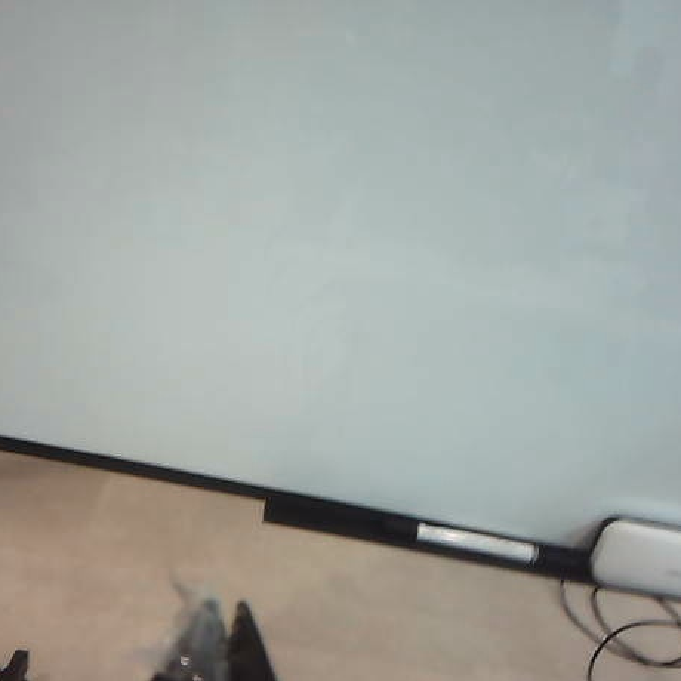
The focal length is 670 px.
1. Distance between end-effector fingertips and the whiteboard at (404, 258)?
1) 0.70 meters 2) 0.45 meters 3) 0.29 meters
2) 0.45 meters
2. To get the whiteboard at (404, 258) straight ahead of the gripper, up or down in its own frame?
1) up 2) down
2) down
